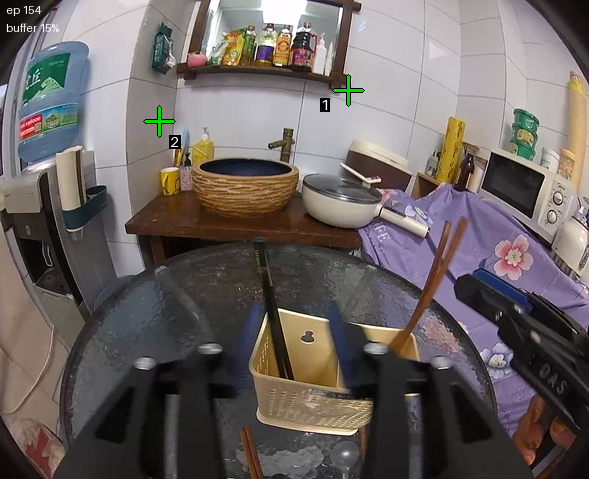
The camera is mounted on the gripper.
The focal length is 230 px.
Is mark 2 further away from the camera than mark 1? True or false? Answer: false
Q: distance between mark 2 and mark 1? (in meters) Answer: Close to 0.850 m.
